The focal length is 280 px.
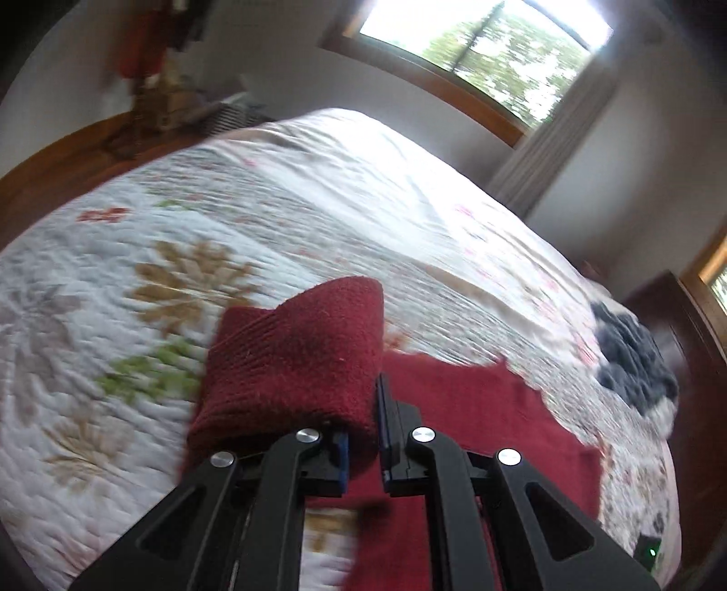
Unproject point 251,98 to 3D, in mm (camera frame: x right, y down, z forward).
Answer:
(-780, -1468, 1418)

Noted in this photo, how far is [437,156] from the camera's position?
149.2 cm

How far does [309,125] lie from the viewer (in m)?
0.711

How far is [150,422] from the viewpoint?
14.8 centimetres

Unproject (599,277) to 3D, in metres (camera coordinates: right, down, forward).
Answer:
(1.641, -0.217, 1.424)

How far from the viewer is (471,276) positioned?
1.800ft

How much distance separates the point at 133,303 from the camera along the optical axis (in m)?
0.194

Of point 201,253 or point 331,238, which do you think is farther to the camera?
point 331,238

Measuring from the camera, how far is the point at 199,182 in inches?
13.49

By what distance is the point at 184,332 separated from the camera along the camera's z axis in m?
0.206

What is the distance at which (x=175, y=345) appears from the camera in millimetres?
195

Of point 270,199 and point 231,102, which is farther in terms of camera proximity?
point 231,102

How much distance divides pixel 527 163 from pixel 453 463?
1.743 metres

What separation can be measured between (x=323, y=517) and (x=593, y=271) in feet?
6.892

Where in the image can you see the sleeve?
(295,359)

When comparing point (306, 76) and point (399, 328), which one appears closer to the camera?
point (399, 328)

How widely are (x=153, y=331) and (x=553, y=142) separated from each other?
6.019 ft

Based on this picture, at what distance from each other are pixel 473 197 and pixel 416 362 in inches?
35.39
